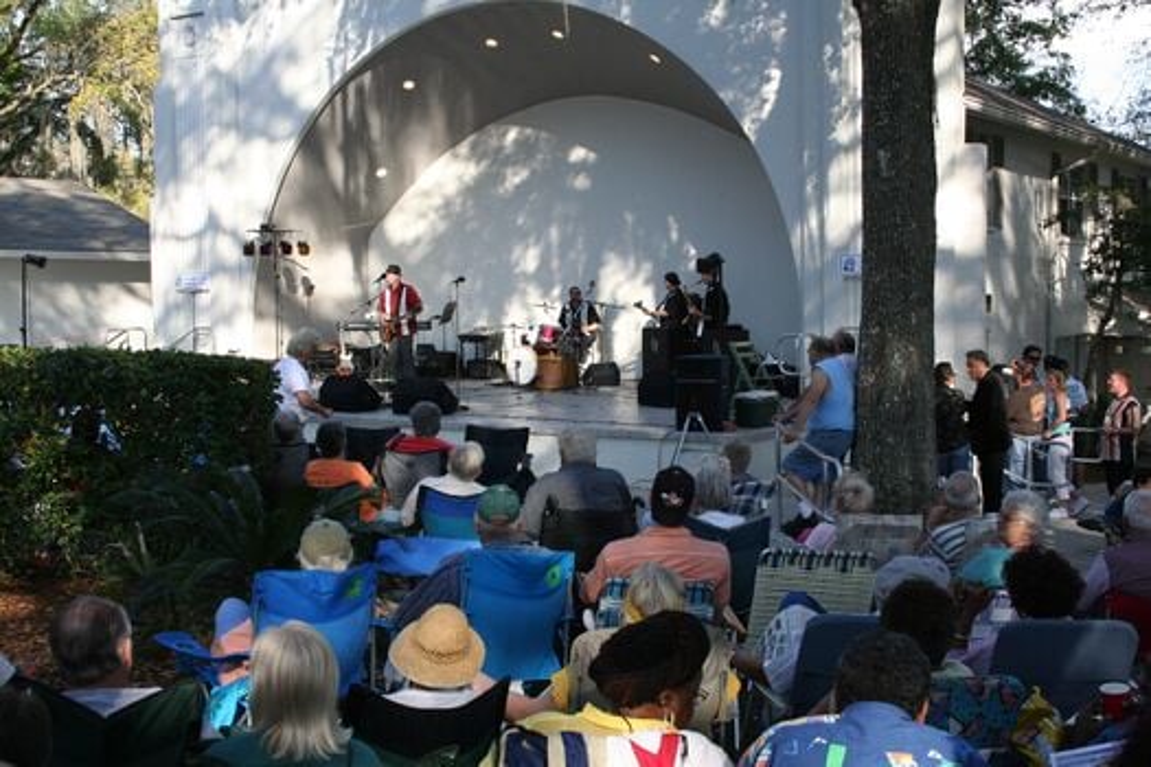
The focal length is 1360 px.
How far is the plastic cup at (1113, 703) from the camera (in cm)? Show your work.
Endpoints: (1115, 681), (1115, 719)
Real size ≈ 9.4 cm
Apparent size = 719 − 681 = 38 px
Distance = focal length × real size ÷ apparent size = 1360 × 9.4 ÷ 38 = 336.4 cm
